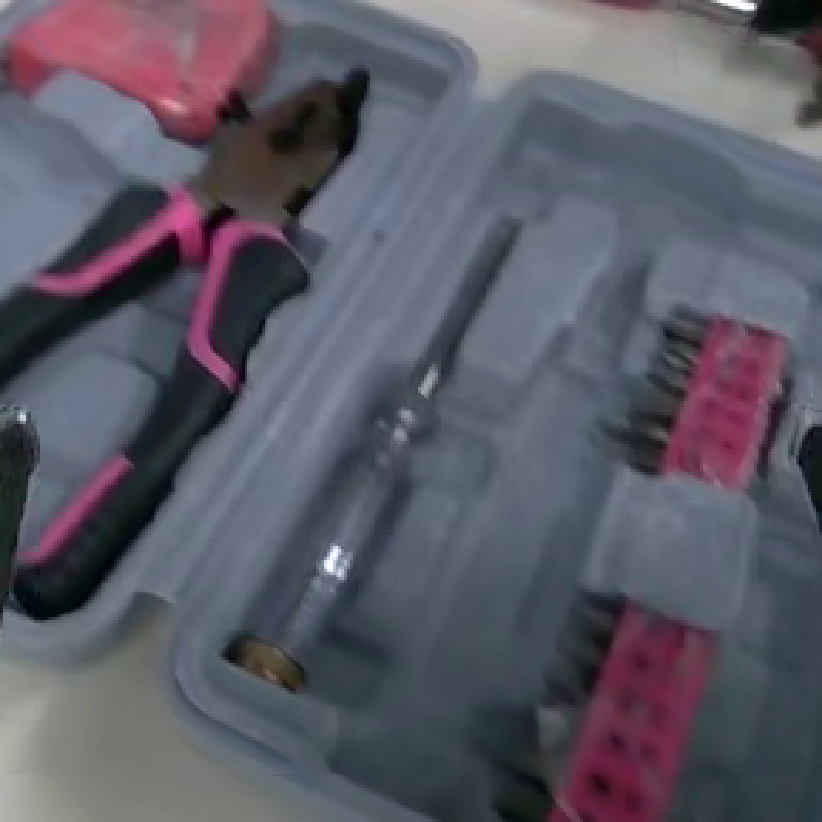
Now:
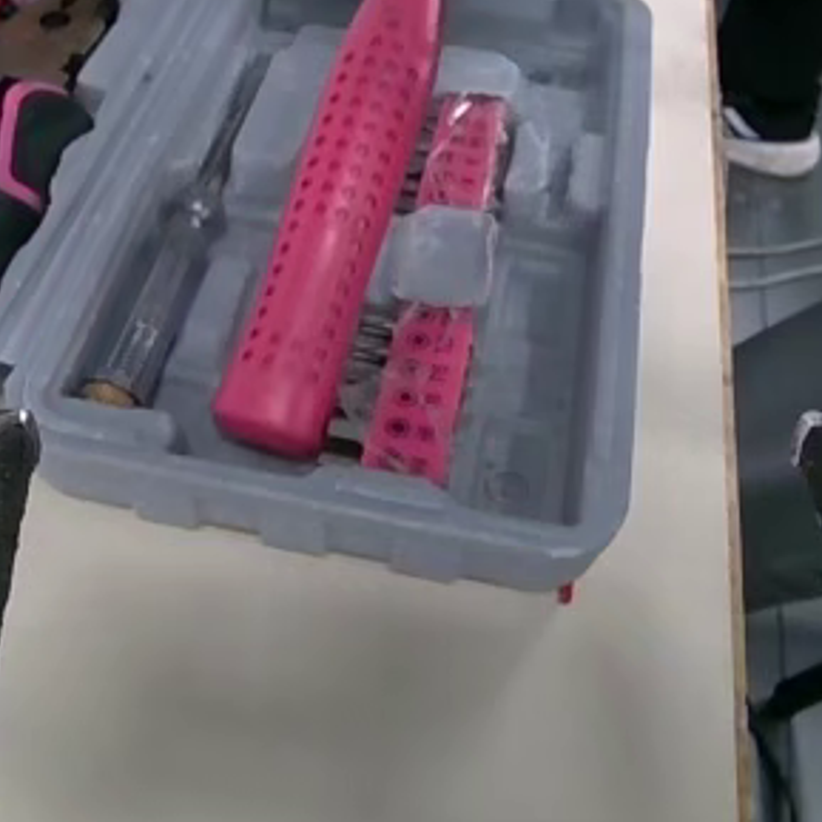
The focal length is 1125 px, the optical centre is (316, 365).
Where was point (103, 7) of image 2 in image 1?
[341, 130]
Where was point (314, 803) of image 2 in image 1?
out of view
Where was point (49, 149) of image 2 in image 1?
[254, 309]
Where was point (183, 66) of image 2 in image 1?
[420, 229]
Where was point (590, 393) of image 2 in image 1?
out of view
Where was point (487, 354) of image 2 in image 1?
[719, 688]
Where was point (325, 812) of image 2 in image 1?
out of view
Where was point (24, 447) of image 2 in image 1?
on the gripper
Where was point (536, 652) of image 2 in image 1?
out of view
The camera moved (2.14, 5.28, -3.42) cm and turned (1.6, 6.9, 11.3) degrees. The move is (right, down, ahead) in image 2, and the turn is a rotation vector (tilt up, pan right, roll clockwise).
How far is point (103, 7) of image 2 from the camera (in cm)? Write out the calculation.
Same point in image 1: (341, 130)
Lens distortion: small
Corrected for the turn = (341, 130) rotated by (-1.6, -6.9, -11.3) degrees = (163, 174)
Shift in y = 174 - 7 = 167 px
Pixels from centre = 174 - 365 = -191 px
Depth = (focal length * move down - pixels from centre * move ahead) / shift = (1125 * 5.28 - (-191) * (-3.42)) / 167 = (5940 - 653.22) / 167 = 5286.78 / 167 = 31.7 cm
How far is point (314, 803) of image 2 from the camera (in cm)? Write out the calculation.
Same point in image 1: out of view, so can't triangulate
Depth by eye: about 18.2 cm
